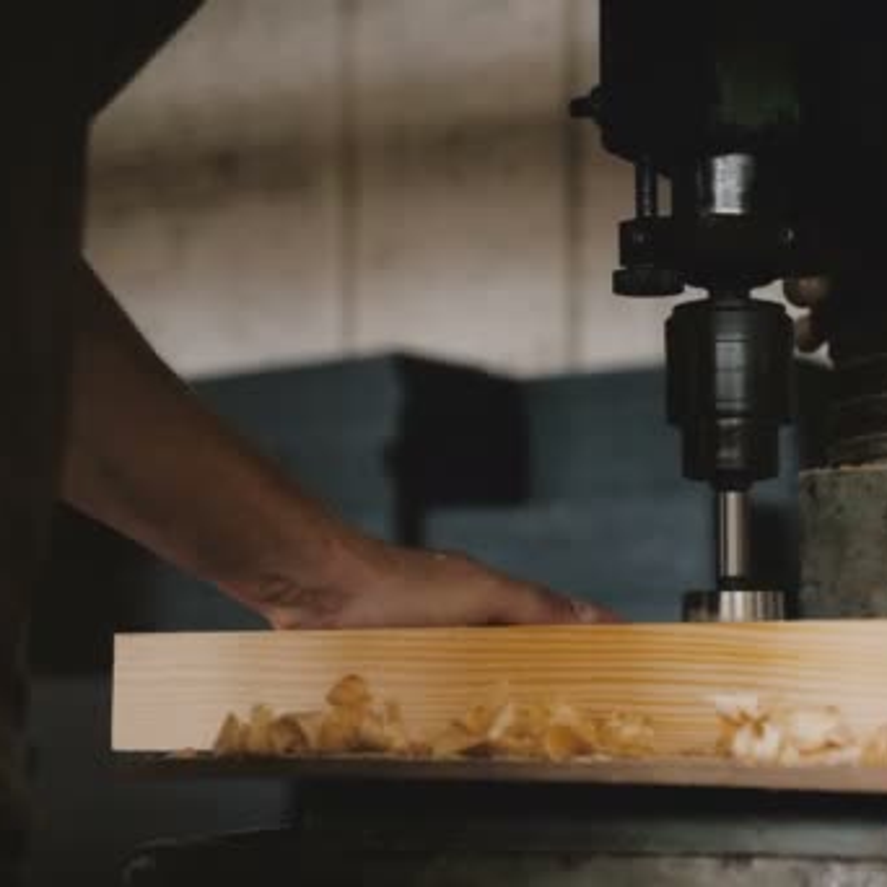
What's the camera depth reading for the drill bit @ (732, 535), in feet?

Approx. 5.5 ft

